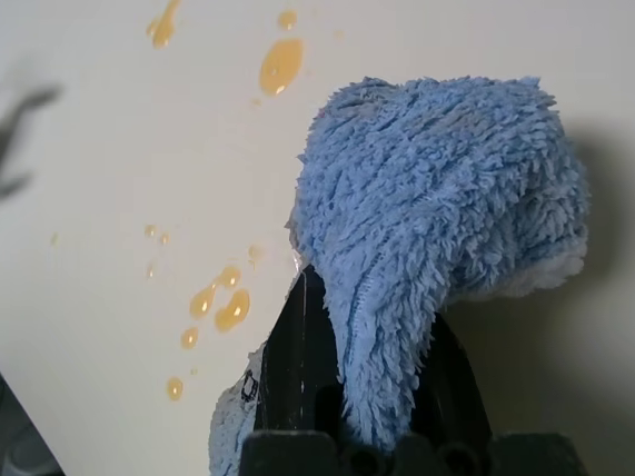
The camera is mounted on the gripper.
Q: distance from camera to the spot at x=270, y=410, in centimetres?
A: It's roughly 8 centimetres from the lens.
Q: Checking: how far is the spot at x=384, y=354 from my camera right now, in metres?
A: About 0.08 metres from the camera.
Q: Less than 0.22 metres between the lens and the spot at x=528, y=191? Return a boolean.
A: true
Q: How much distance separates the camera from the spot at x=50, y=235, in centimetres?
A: I'd estimate 33 centimetres.
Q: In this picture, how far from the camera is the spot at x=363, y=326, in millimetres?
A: Around 78 millimetres.
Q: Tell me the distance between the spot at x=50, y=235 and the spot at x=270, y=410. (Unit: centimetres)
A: The distance is about 32 centimetres.
